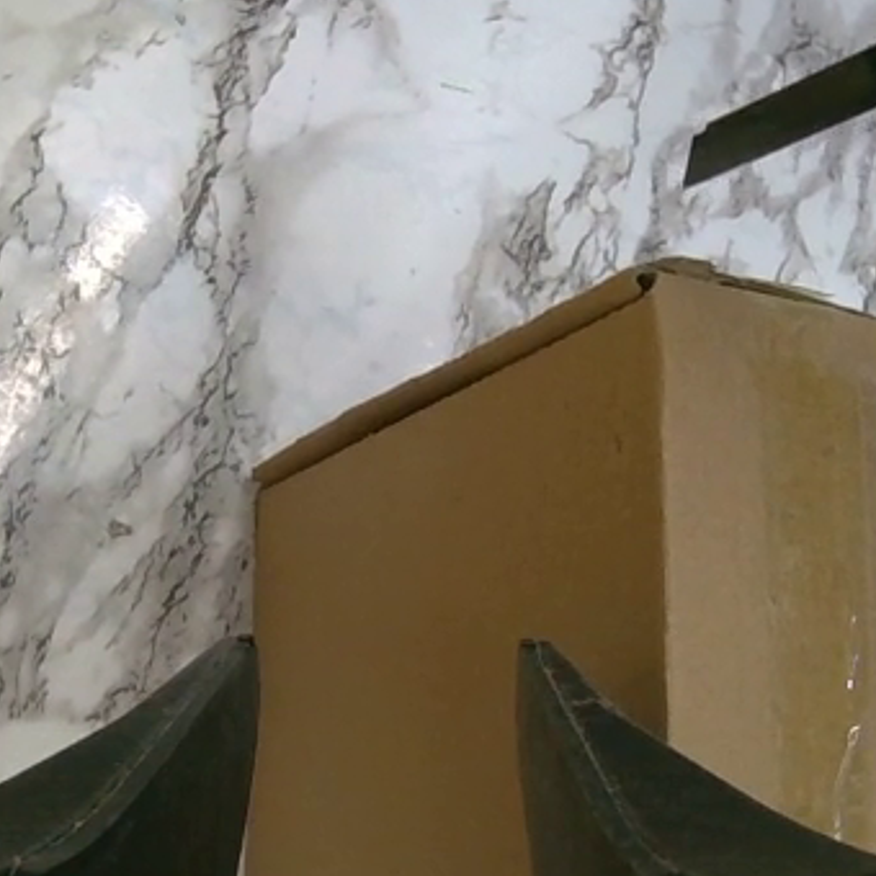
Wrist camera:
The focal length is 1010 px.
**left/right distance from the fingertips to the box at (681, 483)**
From here, 4.3 cm right.

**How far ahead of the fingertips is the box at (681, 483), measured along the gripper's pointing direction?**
I'd say 1.7 cm.

